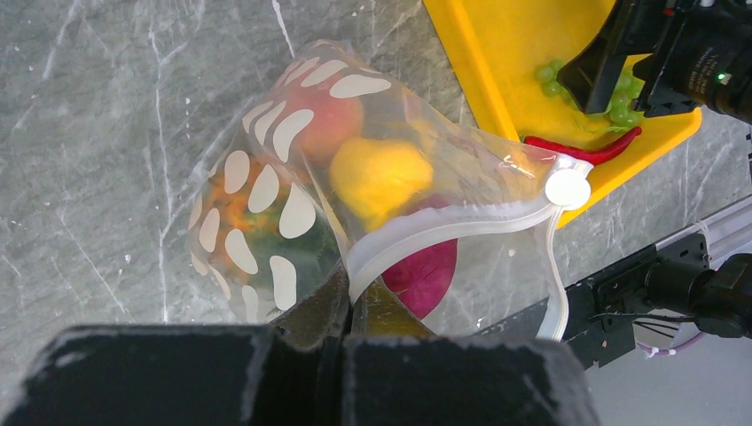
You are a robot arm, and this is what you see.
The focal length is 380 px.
Suppose a robot drags the red chili at (604,154) a little to the left. Relative to the image, is that away from the centre or toward the centre?
A) away from the centre
B) toward the centre
B
The red chili at (604,154) would fall on which page of a book spread, right or left, if the image is printed as-is?
A) right
B) left
A
